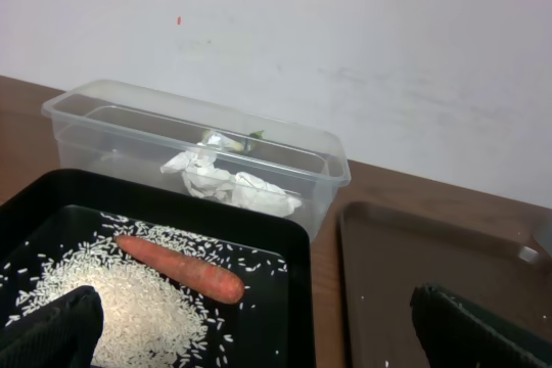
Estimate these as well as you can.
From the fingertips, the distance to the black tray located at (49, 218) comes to 0.316m.
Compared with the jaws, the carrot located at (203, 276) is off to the left.
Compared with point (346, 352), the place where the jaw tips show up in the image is higher.
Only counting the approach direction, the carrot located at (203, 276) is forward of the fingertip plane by 0.148m.
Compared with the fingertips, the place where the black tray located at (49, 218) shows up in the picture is higher.
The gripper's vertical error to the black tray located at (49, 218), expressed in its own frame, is 0.106m down.
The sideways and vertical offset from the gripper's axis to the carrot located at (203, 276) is 0.043m left and 0.122m down.
